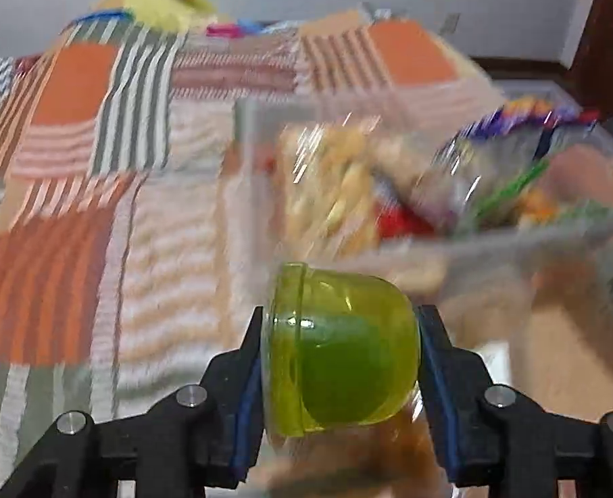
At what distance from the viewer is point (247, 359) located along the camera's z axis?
0.312ft

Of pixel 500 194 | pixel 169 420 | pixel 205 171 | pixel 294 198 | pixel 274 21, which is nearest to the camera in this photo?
pixel 169 420

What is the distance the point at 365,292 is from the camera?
0.352ft

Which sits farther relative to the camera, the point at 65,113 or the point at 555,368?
the point at 65,113

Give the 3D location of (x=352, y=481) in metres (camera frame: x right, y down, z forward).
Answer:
(0.019, 0.113, 0.178)

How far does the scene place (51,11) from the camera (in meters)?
1.109

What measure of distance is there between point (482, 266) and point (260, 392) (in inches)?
5.68

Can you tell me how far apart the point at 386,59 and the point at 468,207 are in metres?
0.459

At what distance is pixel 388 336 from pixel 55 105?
0.593 m

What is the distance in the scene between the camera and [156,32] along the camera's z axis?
24.99 inches

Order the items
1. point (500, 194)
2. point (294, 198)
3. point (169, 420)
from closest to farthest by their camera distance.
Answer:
point (169, 420), point (294, 198), point (500, 194)

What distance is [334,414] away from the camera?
100 mm

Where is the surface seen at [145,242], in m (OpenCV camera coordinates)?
(-0.122, -0.003, 0.299)

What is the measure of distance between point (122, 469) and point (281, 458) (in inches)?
5.37

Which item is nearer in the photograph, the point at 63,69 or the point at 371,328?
the point at 371,328

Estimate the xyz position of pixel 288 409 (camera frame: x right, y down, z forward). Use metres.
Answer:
(-0.005, 0.039, 0.096)

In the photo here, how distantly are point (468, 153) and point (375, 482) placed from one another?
0.201 m

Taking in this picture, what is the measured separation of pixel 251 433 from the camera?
78 mm

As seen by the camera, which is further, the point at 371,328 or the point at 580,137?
the point at 580,137

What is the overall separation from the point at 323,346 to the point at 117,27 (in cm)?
72.2

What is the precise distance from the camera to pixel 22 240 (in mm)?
316

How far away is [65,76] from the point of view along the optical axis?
20.36 inches

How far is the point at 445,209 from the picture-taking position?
21.2 centimetres
